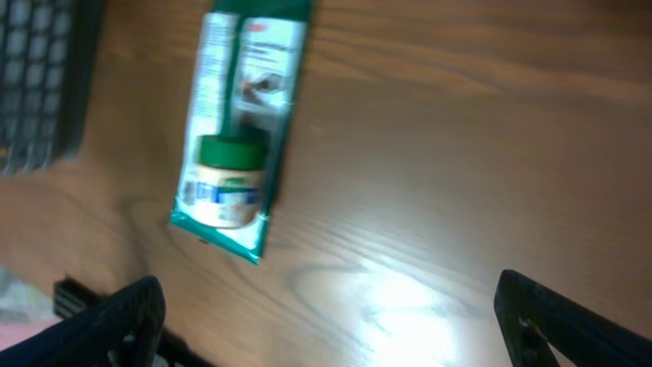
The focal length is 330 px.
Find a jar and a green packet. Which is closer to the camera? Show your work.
Jar: pixel (231, 156), depth ≈ 30.4 cm
Green packet: pixel (255, 30), depth ≈ 33.7 cm
Comparison: 30.4 < 33.7
Answer: jar
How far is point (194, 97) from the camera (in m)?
0.405
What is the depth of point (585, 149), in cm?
23.8
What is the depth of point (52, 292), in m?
0.619
